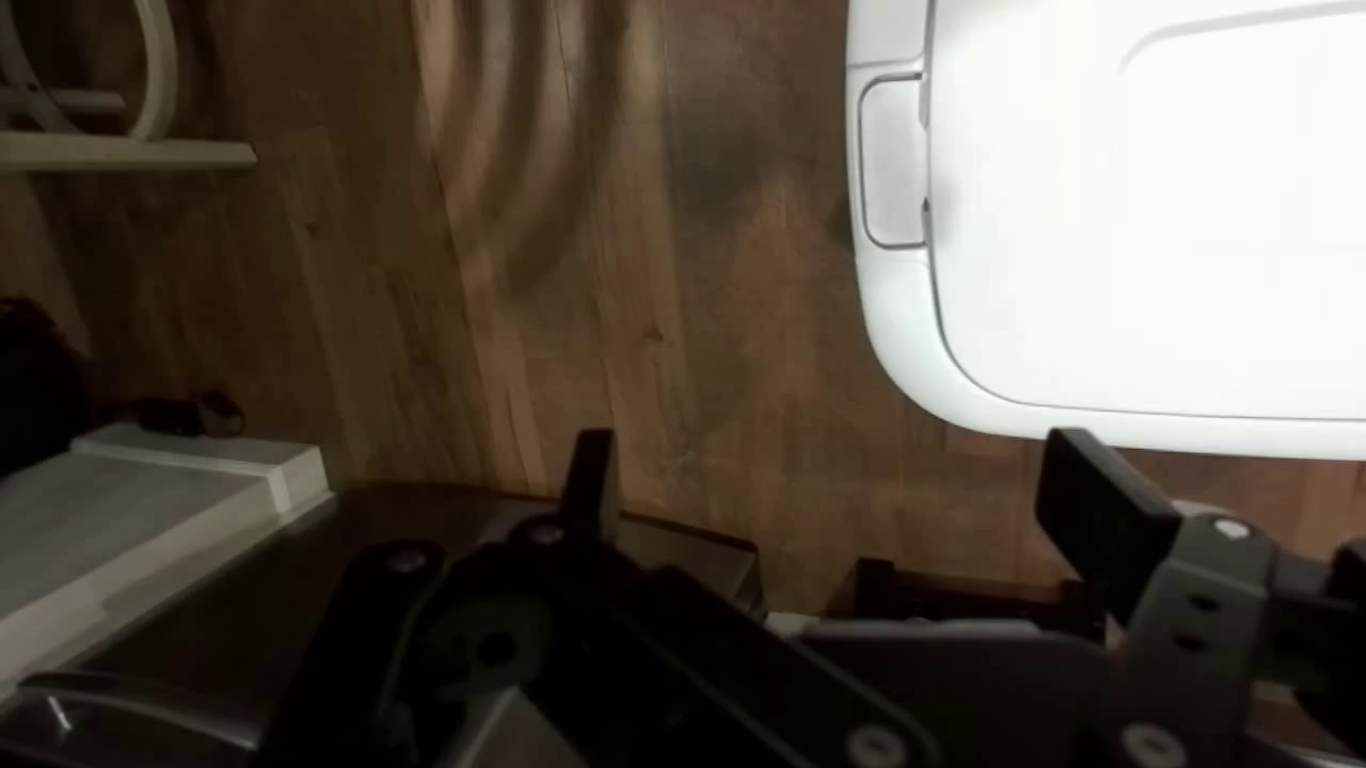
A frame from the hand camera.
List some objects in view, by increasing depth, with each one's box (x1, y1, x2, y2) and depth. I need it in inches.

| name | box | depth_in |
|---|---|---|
| white plastic storage bin | [846, 0, 1366, 459] | 14.7 |
| white wooden chair | [0, 0, 256, 172] | 41.9 |

